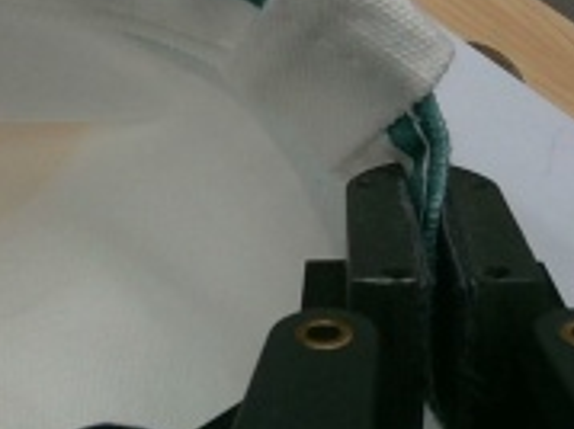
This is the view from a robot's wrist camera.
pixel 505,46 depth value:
36.1 centimeters
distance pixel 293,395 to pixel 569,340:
2.7 centimeters
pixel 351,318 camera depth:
7.2 centimeters
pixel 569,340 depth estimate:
6.5 centimeters
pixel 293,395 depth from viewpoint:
6.1 centimeters
